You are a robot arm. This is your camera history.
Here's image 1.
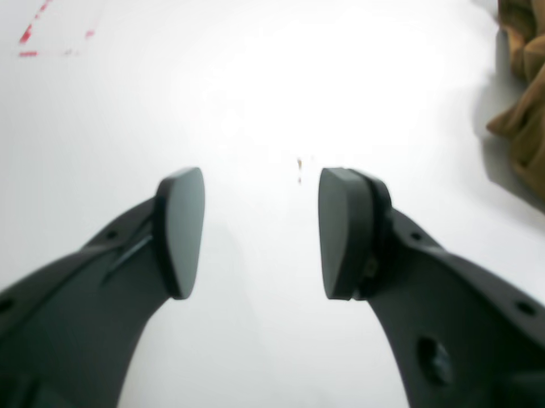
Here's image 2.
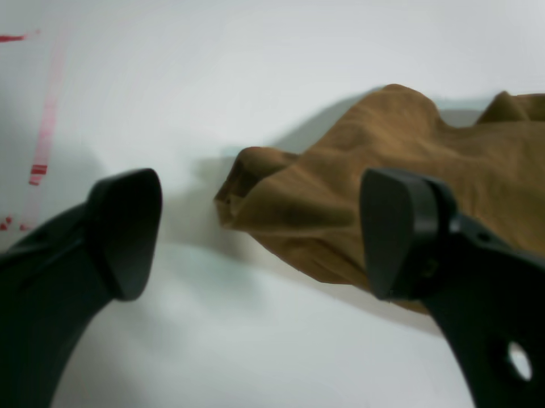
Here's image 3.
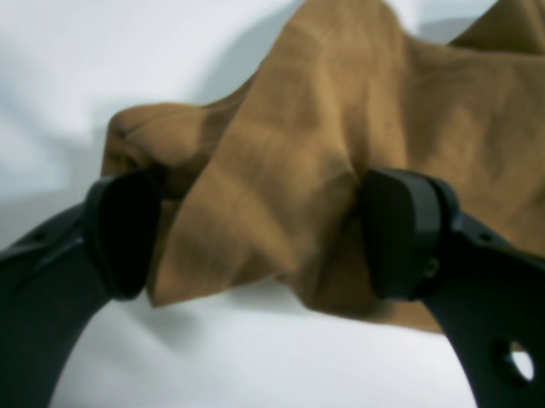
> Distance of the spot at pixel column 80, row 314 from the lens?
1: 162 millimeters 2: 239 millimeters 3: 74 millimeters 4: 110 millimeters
3
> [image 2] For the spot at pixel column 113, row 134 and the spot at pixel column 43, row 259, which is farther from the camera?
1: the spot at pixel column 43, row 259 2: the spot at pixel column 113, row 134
2
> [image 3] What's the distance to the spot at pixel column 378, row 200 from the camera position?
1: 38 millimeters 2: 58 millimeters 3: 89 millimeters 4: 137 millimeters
3
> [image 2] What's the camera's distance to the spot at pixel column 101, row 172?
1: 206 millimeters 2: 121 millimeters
1
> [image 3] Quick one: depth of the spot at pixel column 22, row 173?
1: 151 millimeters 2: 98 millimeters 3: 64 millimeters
1
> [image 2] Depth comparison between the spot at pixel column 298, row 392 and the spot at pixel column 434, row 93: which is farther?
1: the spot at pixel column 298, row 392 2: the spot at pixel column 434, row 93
2
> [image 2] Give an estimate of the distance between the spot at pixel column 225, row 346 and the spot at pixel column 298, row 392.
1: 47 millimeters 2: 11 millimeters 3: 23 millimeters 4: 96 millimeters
1
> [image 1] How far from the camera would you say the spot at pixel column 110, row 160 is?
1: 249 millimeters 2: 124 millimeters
1
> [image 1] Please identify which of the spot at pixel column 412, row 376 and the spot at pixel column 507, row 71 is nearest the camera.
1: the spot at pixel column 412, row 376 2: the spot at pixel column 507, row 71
1
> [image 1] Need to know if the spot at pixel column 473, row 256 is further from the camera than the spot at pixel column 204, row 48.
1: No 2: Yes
1
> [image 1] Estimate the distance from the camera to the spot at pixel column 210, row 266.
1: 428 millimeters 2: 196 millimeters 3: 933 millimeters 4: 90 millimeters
2
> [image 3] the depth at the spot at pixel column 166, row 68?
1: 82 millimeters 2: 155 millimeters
2
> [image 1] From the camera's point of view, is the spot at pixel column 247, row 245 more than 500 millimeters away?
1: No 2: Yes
1
